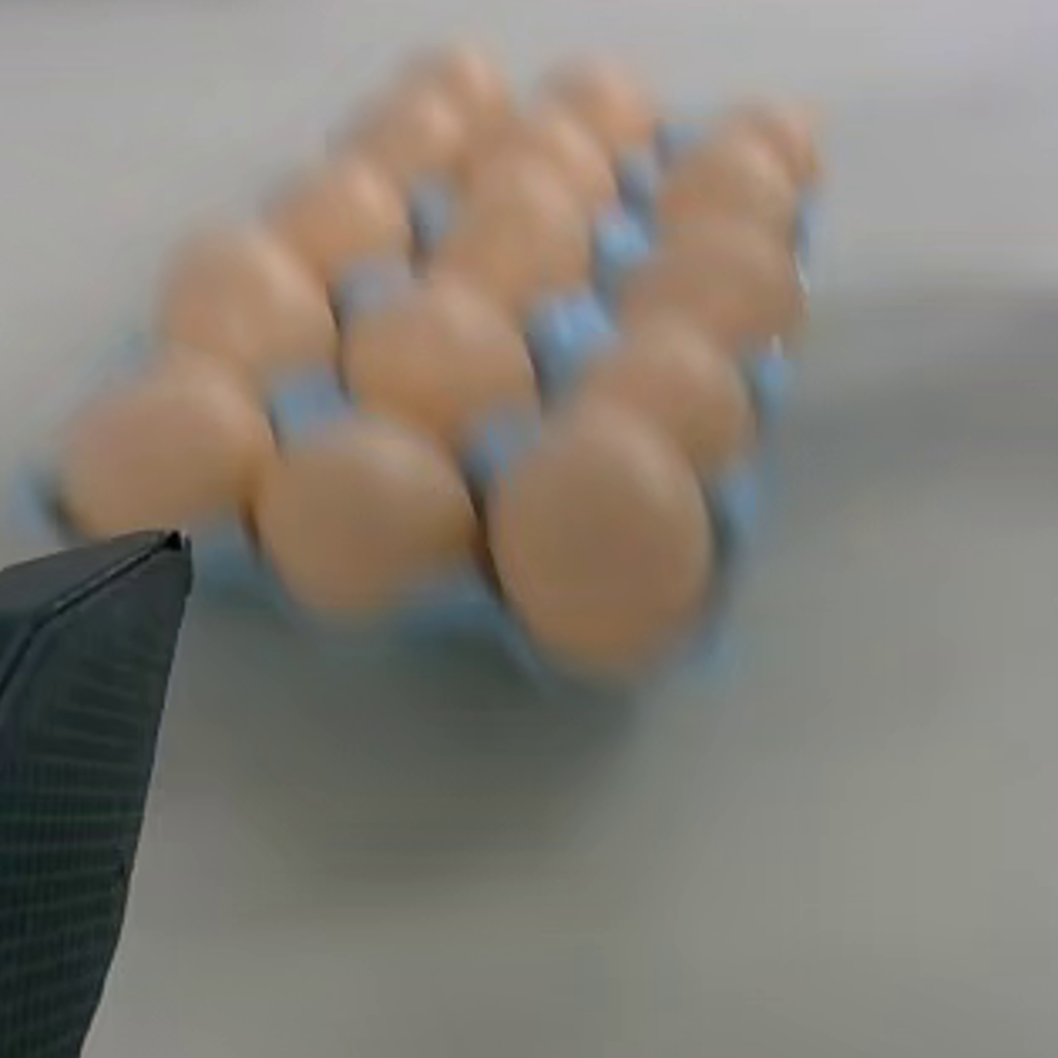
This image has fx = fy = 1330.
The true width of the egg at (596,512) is 39 millimetres.
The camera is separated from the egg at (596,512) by 223 millimetres.
